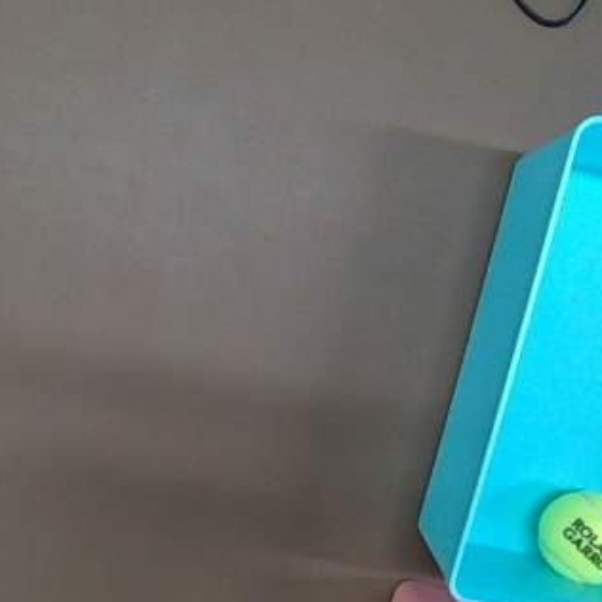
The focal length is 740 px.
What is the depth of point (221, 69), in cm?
53.5
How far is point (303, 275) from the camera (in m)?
0.557
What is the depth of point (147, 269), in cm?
55.4
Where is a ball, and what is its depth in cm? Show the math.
Position in the image: (589, 534)
Opposite edges: (588, 492), (588, 583)
Size in pixels = 583 - 492 = 91 px
Actual size: about 6.8 cm
Distance from the camera = focal length * actual size / size in pixels = 740 * 6.8 / 91 = 55.3 cm
